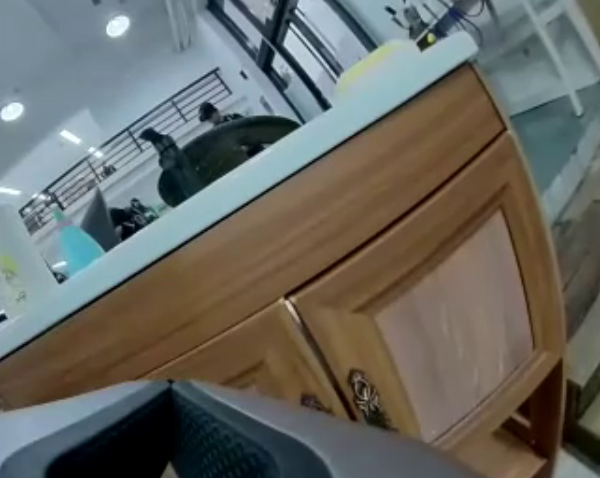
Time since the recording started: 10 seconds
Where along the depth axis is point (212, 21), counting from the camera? 16.1 feet
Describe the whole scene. A tilted view shows a wooden cabinet with a pale countertop and ornate metal handles, with part of a grey and black gripper at the bottom. On or behind the counter are a teal object, a dark rounded shape and something yellow. The background is a bright indoor space with ceiling lights, a dark railing and large dark-framed windows.
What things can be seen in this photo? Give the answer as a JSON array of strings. ["wooden cabinet", "pale countertop", "ornate metal handles", "teal object", "yellow object", "dark rounded object", "dark railing", "ceiling lights", "dark-framed windows", "grey and black gripper"]
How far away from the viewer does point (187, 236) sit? 0.6 feet
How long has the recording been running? 10 seconds
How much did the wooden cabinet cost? I can't tell the cabinet's price from a photo.
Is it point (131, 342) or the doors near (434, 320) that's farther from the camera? The doors near (434, 320)
